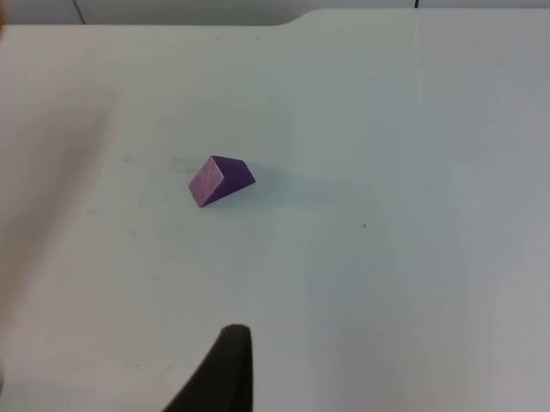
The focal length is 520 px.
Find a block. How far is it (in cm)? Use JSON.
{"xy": [220, 180], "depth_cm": 46.8}
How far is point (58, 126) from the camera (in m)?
0.545
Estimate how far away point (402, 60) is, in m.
0.570
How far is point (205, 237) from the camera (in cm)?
47.2
